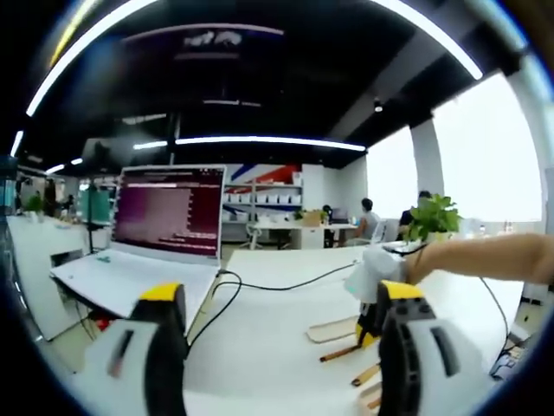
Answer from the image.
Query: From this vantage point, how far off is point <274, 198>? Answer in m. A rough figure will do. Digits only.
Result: 5.27
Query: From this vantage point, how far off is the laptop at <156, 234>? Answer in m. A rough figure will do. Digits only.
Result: 0.36
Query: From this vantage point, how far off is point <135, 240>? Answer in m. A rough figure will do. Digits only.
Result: 0.34
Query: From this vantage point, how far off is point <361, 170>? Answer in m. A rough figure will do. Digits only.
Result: 4.46
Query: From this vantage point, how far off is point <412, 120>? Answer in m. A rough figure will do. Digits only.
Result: 2.41
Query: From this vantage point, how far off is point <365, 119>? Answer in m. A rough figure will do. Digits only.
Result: 2.89
